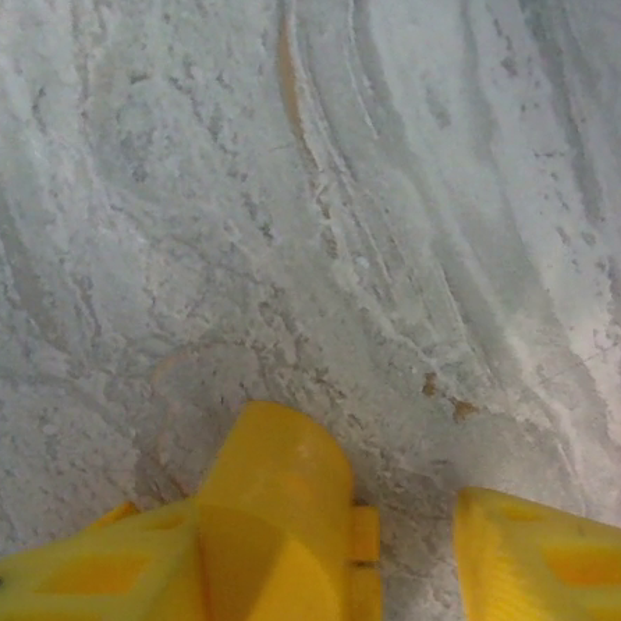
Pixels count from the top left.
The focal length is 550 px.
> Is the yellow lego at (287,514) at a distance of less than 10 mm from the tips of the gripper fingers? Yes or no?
no
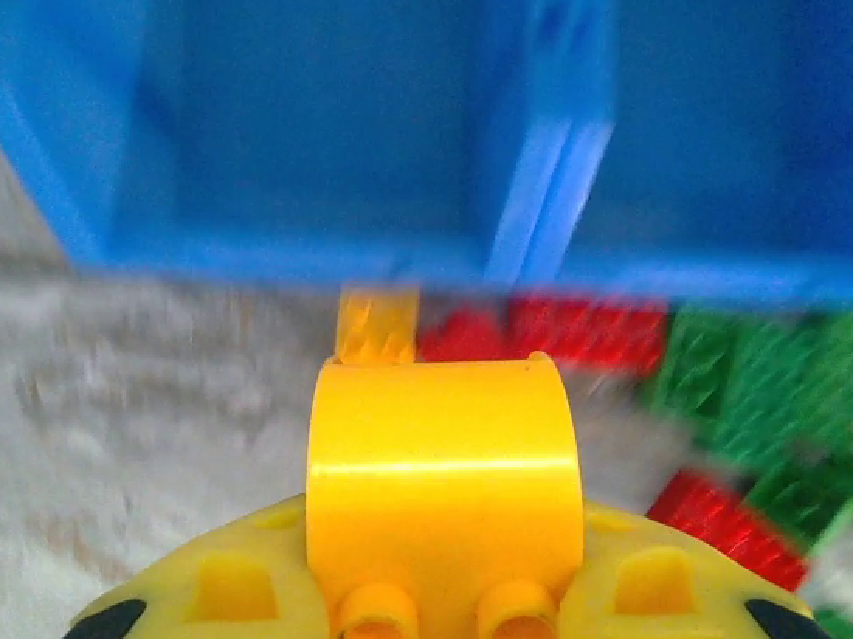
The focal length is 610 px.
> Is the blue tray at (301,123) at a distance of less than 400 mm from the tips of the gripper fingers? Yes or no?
yes
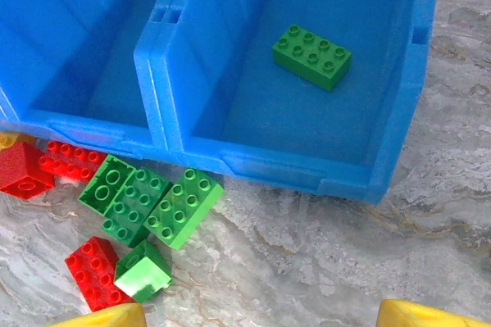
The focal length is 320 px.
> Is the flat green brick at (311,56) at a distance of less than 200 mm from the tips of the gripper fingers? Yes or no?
no
